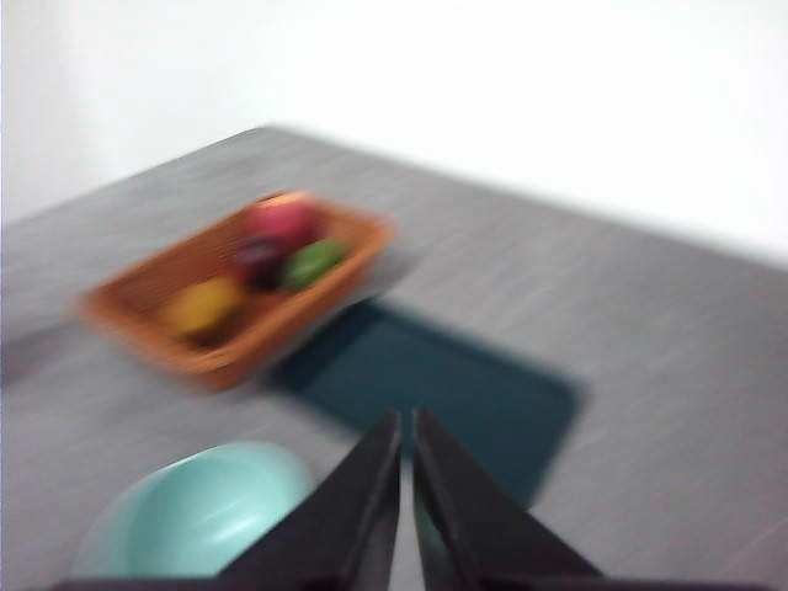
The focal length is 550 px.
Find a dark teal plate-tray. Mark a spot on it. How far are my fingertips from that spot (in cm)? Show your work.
Where the fingertips would meet: pixel (408, 427), depth ~ 12.3 cm
Dark teal plate-tray: pixel (376, 360), depth ~ 55.5 cm
Ahead = object depth - fingertip depth = 55.5 - 12.3 = 43.2 cm
Right of the fingertips ~ -2.9 cm
Down from the fingertips ~ 3.7 cm
Straight-line distance = sqrt(ahead**2 + right**2 + down**2) = sqrt(43.2**2 + (-2.9)**2 + 3.7**2) = 43.5 cm
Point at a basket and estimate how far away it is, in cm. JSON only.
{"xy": [138, 298], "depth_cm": 58.0}
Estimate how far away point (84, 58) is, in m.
1.27
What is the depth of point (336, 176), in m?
0.90
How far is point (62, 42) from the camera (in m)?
1.22
